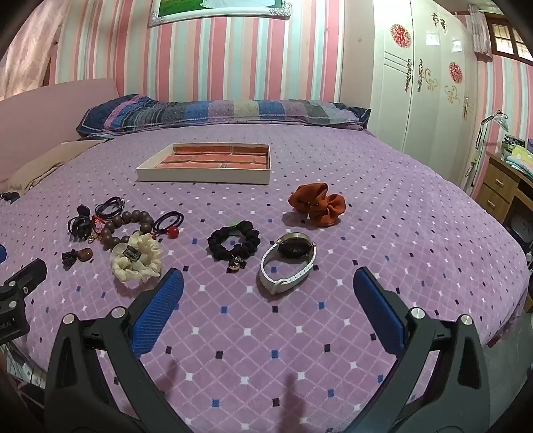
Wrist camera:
Is the black scrunchie @ column 245, row 250's width under 4 cm?
(1) Yes
(2) No
2
whats closer to the camera the white-strapped watch or the orange scrunchie @ column 309, row 199
(1) the orange scrunchie
(2) the white-strapped watch
2
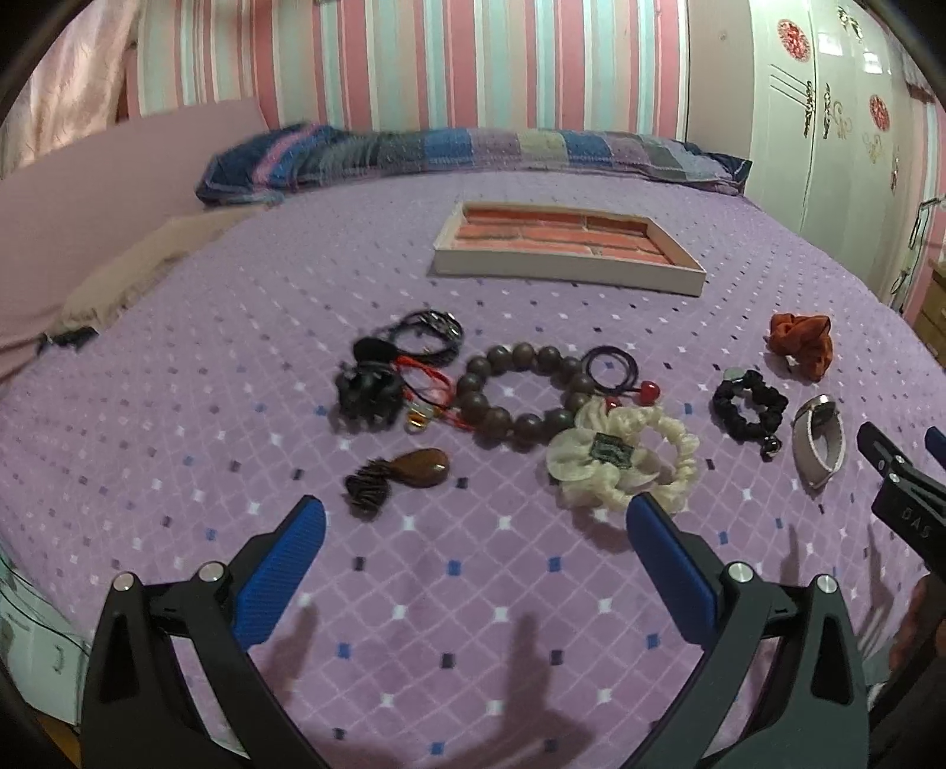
Is the brown pendant's width under 4 cm?
(1) Yes
(2) No
1
